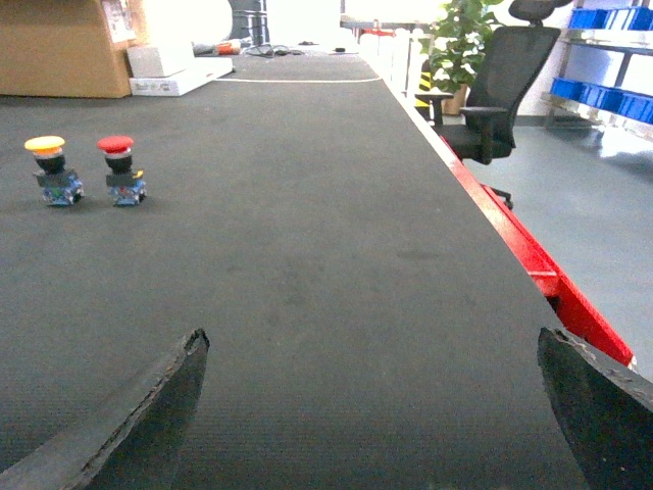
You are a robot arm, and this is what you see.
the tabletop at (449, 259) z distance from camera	408 mm
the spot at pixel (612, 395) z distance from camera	77 mm
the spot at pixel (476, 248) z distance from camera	428 mm
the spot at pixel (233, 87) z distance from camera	1280 mm
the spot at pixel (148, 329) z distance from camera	316 mm
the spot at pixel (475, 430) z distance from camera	256 mm
